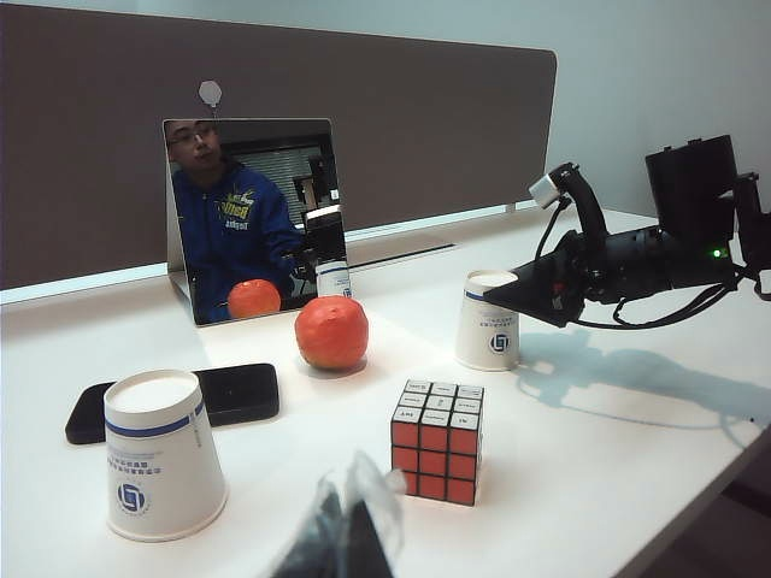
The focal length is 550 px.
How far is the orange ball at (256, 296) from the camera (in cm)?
63.5
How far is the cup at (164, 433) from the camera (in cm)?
33.2
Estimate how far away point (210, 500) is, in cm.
34.6
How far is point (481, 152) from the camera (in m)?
1.125
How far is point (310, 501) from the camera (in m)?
0.366
